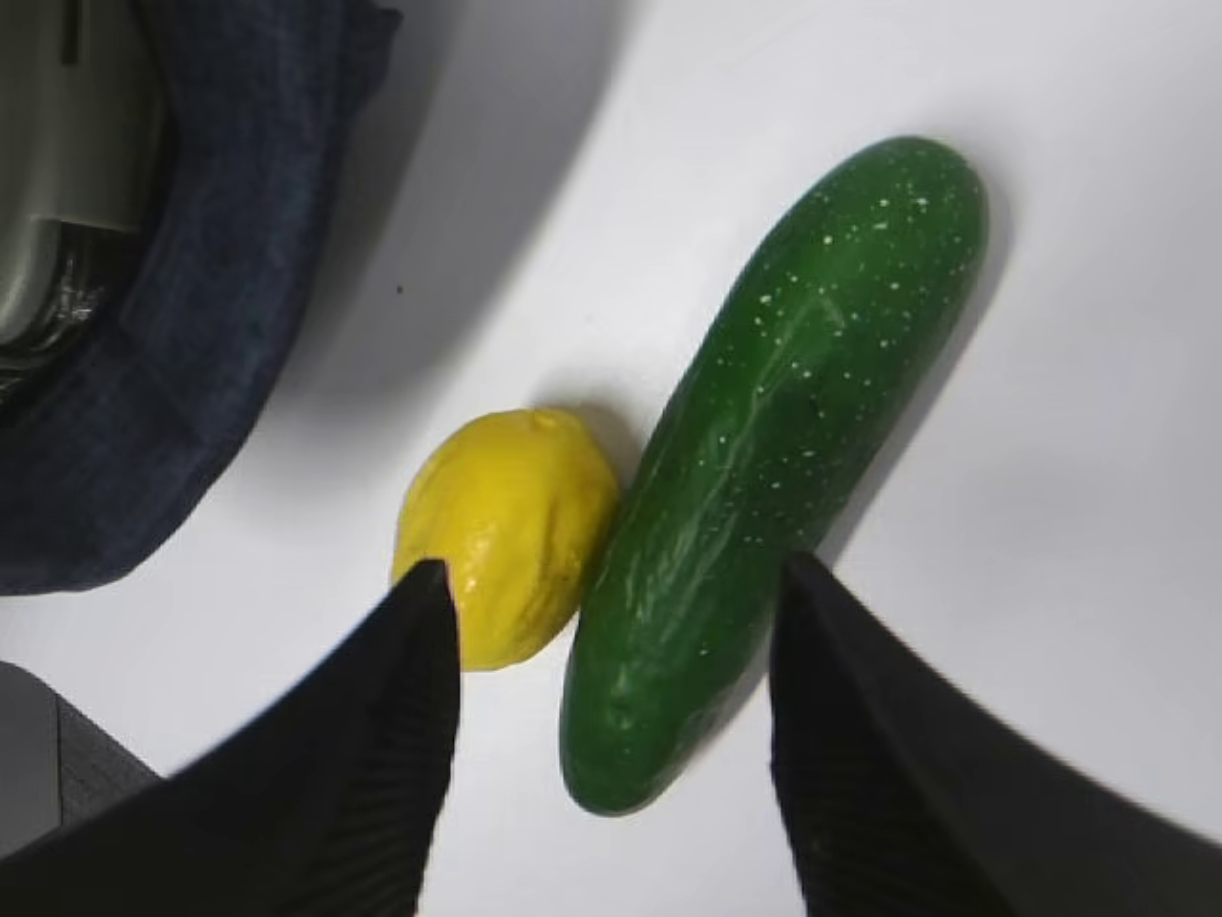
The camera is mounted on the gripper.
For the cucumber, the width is 4.6 cm.
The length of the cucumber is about 17.3 cm.
